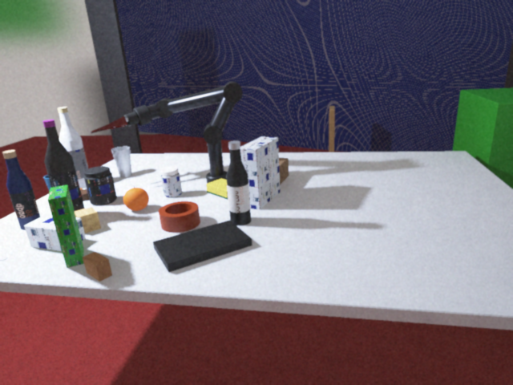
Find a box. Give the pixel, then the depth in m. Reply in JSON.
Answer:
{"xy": [200, 245], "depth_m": 0.908}

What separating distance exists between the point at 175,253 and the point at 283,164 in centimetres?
59.8

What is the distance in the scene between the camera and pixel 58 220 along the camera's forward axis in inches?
33.30

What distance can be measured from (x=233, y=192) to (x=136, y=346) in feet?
3.42

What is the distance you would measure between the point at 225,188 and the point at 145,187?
1.156 ft

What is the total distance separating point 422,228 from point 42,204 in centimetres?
121.4

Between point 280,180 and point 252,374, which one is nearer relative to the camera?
point 280,180

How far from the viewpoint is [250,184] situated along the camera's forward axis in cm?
111.8

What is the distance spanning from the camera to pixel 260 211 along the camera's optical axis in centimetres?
112.6

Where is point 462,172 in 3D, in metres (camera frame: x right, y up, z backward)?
(0.739, 0.073, -1.343)

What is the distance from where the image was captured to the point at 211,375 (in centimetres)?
147.2

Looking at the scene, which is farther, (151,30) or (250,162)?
(151,30)

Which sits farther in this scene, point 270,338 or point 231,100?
point 270,338

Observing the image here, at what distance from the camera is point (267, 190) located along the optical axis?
3.836ft

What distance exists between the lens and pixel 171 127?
5845 mm

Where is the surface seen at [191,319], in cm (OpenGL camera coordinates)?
(-30.9, -60.8, -178.8)

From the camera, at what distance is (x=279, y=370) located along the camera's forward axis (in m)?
1.47

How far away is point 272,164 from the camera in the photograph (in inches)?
46.37
